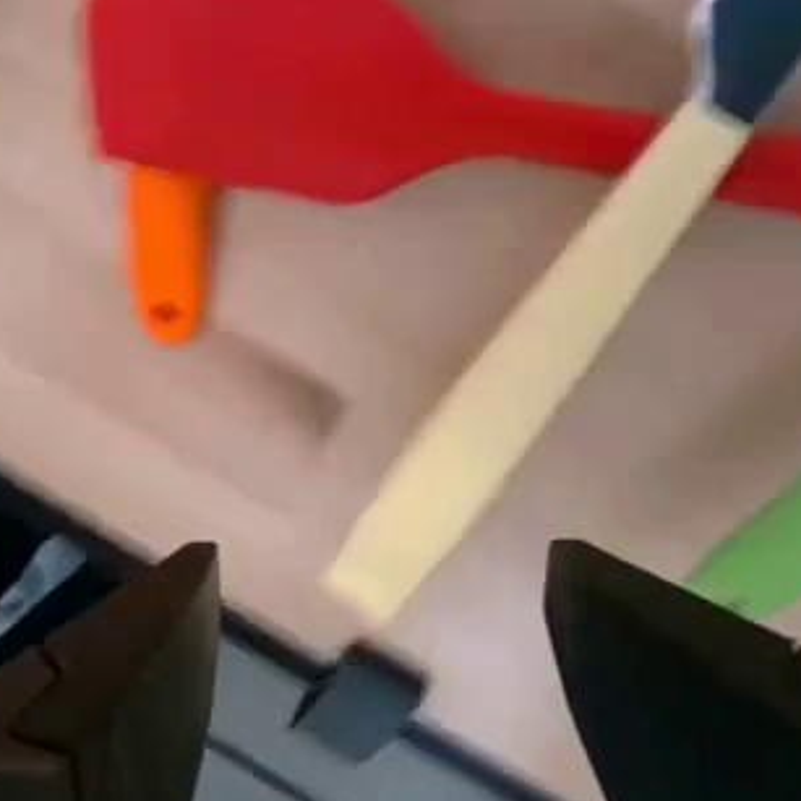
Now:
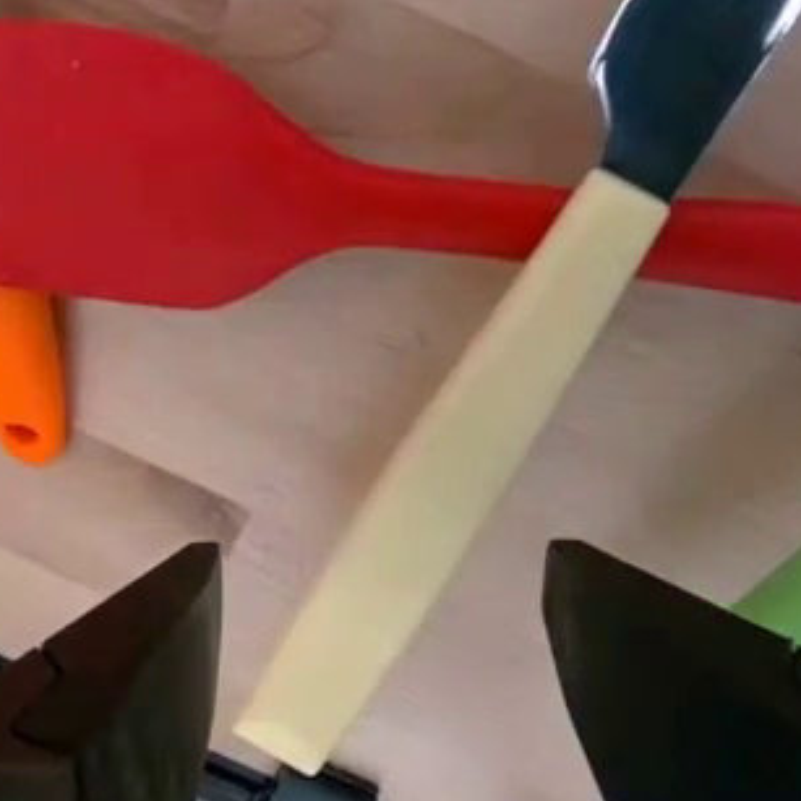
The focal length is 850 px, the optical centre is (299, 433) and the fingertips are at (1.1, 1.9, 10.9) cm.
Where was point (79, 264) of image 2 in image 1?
[245, 156]
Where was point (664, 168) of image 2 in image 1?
[743, 103]
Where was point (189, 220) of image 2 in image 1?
[345, 123]
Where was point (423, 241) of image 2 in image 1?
[538, 155]
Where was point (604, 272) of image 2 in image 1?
[680, 196]
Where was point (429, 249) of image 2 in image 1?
[542, 163]
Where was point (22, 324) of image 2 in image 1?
[182, 217]
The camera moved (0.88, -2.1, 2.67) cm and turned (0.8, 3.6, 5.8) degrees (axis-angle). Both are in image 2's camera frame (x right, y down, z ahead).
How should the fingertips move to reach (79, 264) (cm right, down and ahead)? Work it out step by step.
In image 1: (245, 156)
Lens distortion: small
Without the rotation = (245, 156) rotated by (-0.8, -3.6, -5.8) degrees = (164, 177)
Shift in y = 177 - 264 = -87 px
Pixels from centre = 177 - 433 = -256 px
Depth = (focal length × move down - pixels from centre × move ahead) / shift = (850 × (-2.1) - (-256) × 2.67) / (-87) = (-1785 - (-683.52)) / (-87) = -1101.48 / (-87) = 12.7 cm
Right of the camera = (x - centre x) × depth / focal length = (79 - 299) × 12.7 / 850 = -3.3 cm
Down from the camera = (y - centre y) × depth / focal length = (264 - 433) × 12.7 / 850 = -2.5 cm
From the fingertips = (right, down, depth) - fingertips = (-3.3, -2.5, 12.7) - (1.1, 1.9, 10.9) = (-4.4, -4.4, 1.8) cm
Between the fingers? no
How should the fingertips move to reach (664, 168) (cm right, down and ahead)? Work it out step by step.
In image 1: (743, 103)
Lens distortion: small
Without the rotation = (743, 103) rotated by (-0.8, -3.6, -5.8) degrees = (642, 87)
Shift in y = 87 - 168 = -81 px
Pixels from centre = 87 - 433 = -346 px
Depth = (focal length × move down - pixels from centre × move ahead) / shift = (850 × (-2.1) - (-346) × 2.67) / (-81) = (-1785 - (-923.82)) / (-81) = -861.18 / (-81) = 10.6 cm
Right of the camera = (x - centre x) × depth / focal length = (664 - 299) × 10.6 / 850 = 4.6 cm
Down from the camera = (y - centre y) × depth / focal length = (168 - 433) × 10.6 / 850 = -3.3 cm
From the fingertips = (right, down, depth) - fingertips = (4.6, -3.3, 10.6) - (1.1, 1.9, 10.9) = (3.5, -5.2, -0.3) cm
Between the fingers? no
